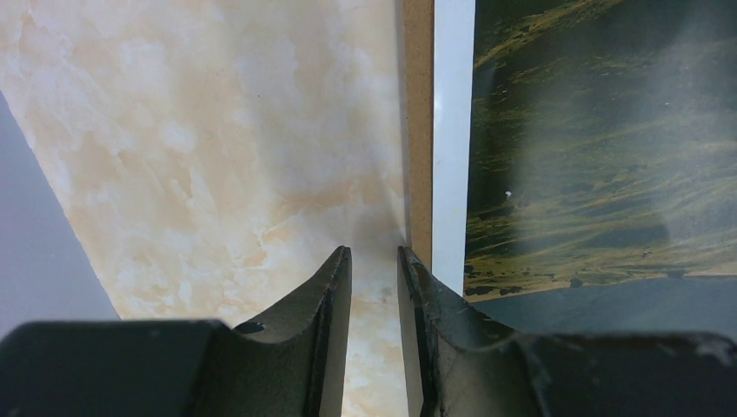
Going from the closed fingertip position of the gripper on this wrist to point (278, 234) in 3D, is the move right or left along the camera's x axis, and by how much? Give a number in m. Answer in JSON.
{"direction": "left", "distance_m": 0.042}

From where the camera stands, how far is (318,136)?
14.4cm

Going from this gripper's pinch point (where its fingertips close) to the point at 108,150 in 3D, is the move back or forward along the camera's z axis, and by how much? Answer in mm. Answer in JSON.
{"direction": "forward", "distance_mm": 24}

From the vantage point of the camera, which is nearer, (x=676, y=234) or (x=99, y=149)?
(x=676, y=234)

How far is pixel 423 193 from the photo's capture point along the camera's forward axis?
140 mm

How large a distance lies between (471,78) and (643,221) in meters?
0.07

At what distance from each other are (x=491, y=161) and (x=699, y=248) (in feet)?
0.24

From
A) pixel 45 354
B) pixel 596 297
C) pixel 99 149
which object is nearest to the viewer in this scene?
pixel 45 354

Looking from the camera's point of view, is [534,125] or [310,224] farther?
[310,224]

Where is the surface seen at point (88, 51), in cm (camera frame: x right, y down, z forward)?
(-12.2, -6.7, 15.8)

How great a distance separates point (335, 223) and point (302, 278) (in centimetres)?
3.3

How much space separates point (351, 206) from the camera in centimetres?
15.1

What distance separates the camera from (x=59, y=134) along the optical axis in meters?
0.18

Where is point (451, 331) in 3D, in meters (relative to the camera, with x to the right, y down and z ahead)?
(0.014, 0.023, 0.069)

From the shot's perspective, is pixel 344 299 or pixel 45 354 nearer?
pixel 45 354

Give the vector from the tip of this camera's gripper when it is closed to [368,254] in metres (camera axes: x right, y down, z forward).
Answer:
(-0.002, 0.000, 0.007)

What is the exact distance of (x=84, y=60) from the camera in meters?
0.16

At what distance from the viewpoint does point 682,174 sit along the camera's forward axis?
11.7 cm

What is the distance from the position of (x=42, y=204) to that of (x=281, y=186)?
144 millimetres

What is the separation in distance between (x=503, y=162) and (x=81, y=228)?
0.691 feet

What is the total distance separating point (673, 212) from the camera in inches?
4.77

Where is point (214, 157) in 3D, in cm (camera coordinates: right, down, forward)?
(-6.9, -2.2, 16.0)

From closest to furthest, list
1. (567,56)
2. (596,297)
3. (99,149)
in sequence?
(567,56) < (596,297) < (99,149)

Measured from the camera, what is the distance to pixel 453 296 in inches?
3.70

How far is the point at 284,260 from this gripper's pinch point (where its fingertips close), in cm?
4.5

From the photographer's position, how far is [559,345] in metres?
0.03

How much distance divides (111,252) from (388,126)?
16.3cm
